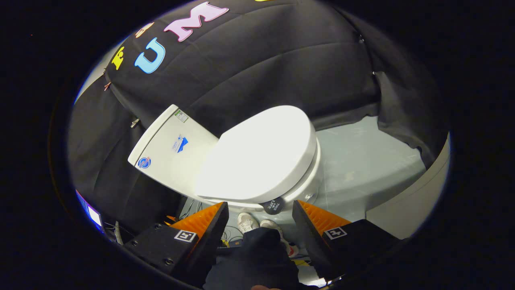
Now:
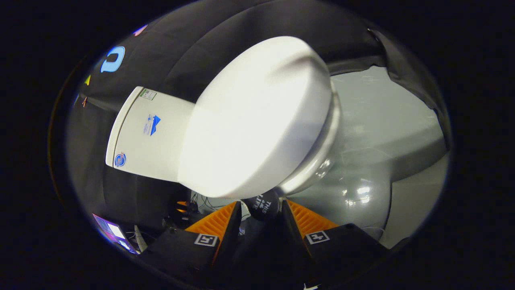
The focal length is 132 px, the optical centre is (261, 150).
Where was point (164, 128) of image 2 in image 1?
[190, 150]
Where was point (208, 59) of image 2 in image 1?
[234, 100]
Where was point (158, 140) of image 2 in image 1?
[183, 158]
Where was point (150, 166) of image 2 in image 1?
[170, 176]
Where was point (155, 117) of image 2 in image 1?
[184, 139]
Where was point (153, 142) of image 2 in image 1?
[178, 158]
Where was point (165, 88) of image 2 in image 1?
[190, 112]
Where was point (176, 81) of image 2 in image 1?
[201, 110]
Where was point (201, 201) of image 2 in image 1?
hidden
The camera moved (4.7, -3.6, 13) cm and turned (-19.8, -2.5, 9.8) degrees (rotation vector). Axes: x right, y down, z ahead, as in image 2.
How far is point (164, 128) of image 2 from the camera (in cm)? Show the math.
Same point in image 1: (190, 150)
Lens distortion: too large to triangulate
Depth ~ 36.3 cm
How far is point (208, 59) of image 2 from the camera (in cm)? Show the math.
Same point in image 1: (234, 100)
Lens distortion: too large to triangulate
Depth ~ 43.9 cm
